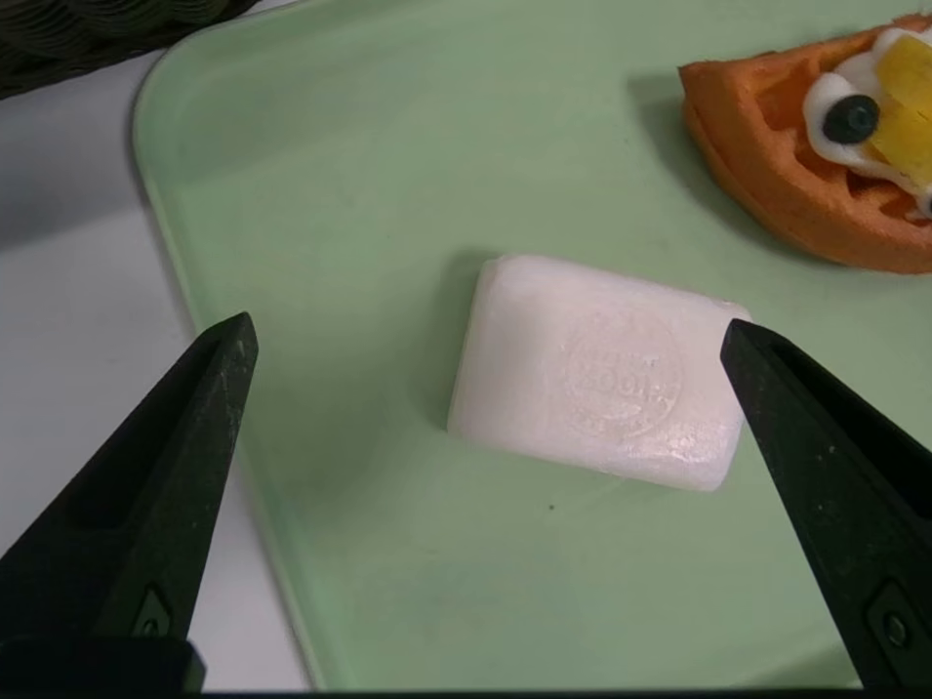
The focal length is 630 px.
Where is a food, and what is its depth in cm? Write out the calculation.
Pixel: (836, 193)
Edges: (828, 41), (878, 268)
Span in pixels = sqrt((878 - 828)**2 + (268 - 41)**2) = 232 px
Physical span ~ 7.1 cm
Depth = focal length * physical span / span in pixels = 630 * 7.1 / 232 = 19.3 cm
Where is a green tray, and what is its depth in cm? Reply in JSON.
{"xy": [385, 140], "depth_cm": 21.2}
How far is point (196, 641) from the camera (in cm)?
20.4
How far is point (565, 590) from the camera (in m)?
0.21
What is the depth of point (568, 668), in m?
0.21
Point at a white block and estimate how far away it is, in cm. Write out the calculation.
Pixel: (593, 387)
Edges: (584, 467), (626, 277)
Span in pixels = sqrt((626 - 584)**2 + (467 - 277)**2) = 195 px
Physical span ~ 5.8 cm
Depth = focal length * physical span / span in pixels = 630 * 5.8 / 195 = 18.7 cm
